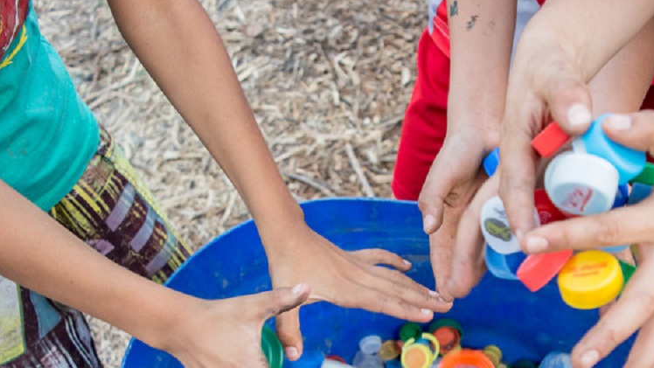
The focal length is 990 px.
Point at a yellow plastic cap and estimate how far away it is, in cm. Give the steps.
Position in the image: (590, 280)
Opposite edges: (560, 291), (622, 269)
Span in the image = sqrt((622 - 560)**2 + (291 - 269)**2) = 66 px
Real span ~ 3.9 cm
Depth = focal length * real span / span in the image = 990 * 3.9 / 66 = 58.5 cm
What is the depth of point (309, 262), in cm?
75.8
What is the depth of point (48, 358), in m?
0.798
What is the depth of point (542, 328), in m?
0.969
